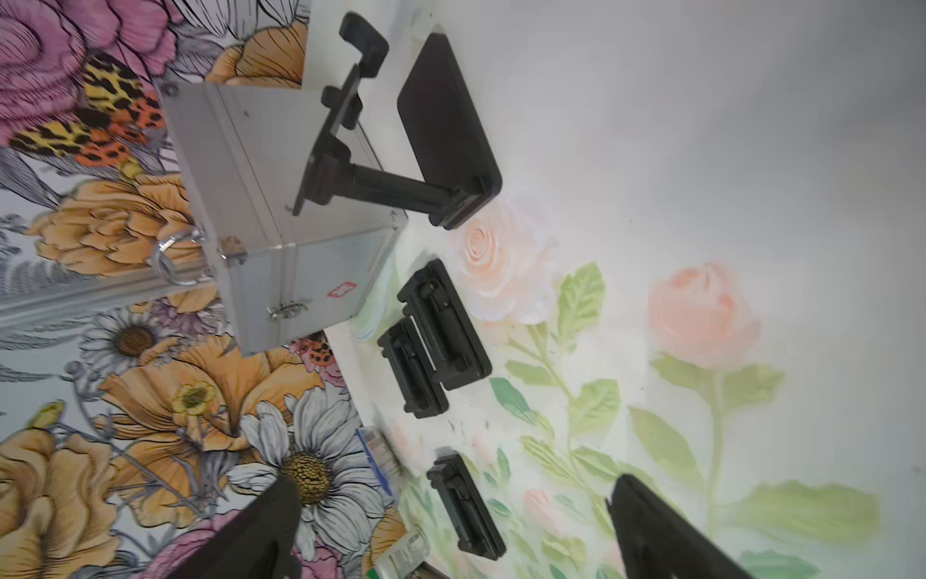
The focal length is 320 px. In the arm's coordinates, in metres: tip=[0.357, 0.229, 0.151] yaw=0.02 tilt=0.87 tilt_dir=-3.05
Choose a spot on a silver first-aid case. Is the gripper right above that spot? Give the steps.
Silver first-aid case: at (294, 268)
Spot straight below the gripper: (657, 315)
Error right in the image ≈ -0.260 m
Error up in the image ≈ -0.031 m, after correcting for the viewing angle (in raw pixels, the point is above the landing spot)
Image right, in the arm's axes = (cos(yaw), sin(yaw)) = (cos(0.02), sin(0.02)) = (1.000, 0.020)
Image up, in the arm's axes = (-sin(yaw), cos(yaw)) = (-0.020, 1.000)
Move = error right × image right + error up × image up = -0.260 × (1.000, 0.020) + (-0.031) × (-0.020, 1.000) = (-0.259, -0.036) m
New position = tip + move = (0.357, 0.229) + (-0.259, -0.036) = (0.098, 0.193) m
Distance to move = √((-0.259)² + (-0.036)²) = 0.261 m
Lined up (within 0.02 m)? 0.261 ≥ 0.02, so no
